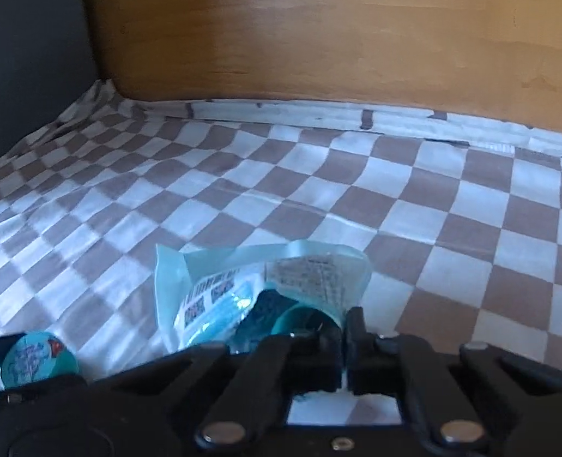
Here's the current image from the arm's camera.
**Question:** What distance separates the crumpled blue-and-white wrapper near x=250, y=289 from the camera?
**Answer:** about 12.3 cm

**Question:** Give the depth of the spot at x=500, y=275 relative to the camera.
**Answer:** about 21.1 cm

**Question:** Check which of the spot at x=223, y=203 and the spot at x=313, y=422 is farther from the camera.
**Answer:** the spot at x=223, y=203

